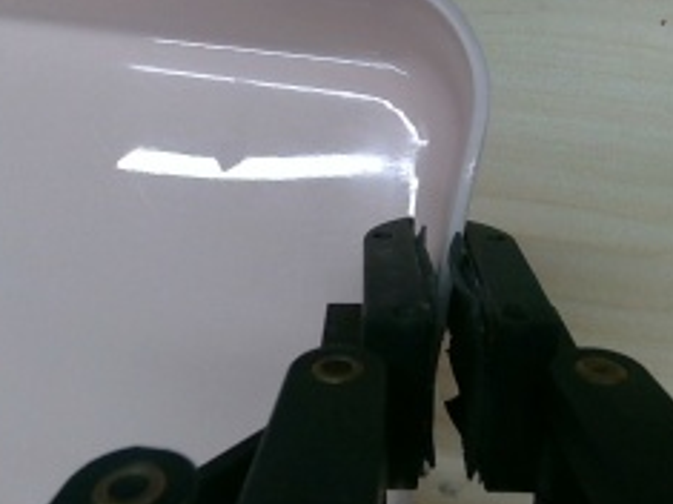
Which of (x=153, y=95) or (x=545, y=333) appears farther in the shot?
(x=153, y=95)

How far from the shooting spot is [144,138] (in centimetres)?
17.5

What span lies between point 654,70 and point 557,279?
72 mm

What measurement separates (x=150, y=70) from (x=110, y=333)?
0.239 ft

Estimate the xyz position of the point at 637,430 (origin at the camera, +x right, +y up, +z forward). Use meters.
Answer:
(0.030, -0.018, 0.059)

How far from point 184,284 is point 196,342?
0.01 metres

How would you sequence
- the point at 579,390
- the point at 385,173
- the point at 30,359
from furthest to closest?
the point at 30,359, the point at 385,173, the point at 579,390

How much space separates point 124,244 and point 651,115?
16.0 cm

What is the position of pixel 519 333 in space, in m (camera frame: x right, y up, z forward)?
(0.022, -0.010, 0.072)

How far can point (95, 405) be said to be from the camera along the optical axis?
0.17 m

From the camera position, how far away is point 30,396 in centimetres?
17.9

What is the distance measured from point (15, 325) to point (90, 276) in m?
0.03

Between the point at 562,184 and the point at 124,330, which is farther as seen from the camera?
the point at 562,184

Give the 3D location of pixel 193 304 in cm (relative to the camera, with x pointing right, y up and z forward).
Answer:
(-3.7, -1.4, 16.8)

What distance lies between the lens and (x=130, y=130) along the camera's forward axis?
17.5 cm

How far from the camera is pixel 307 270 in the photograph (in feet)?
0.53

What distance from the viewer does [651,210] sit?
0.604 ft

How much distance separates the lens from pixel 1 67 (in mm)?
184

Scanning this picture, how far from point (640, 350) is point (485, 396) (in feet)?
0.44

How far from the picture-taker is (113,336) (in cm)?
17.2

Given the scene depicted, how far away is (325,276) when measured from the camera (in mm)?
161

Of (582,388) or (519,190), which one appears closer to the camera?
(582,388)

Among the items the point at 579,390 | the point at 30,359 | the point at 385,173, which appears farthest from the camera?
the point at 30,359
